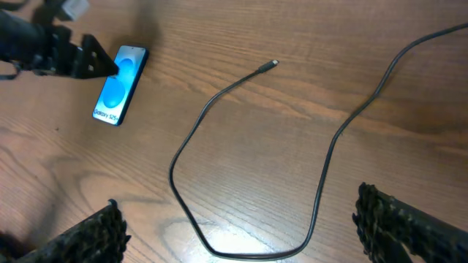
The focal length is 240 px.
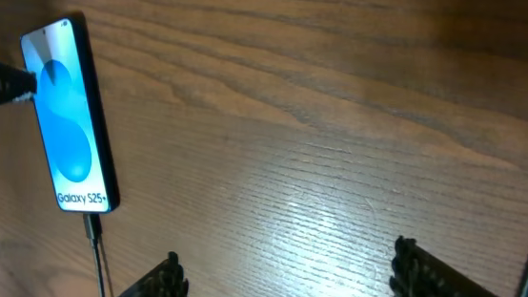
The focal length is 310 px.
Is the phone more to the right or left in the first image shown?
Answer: left
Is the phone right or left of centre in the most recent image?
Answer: left
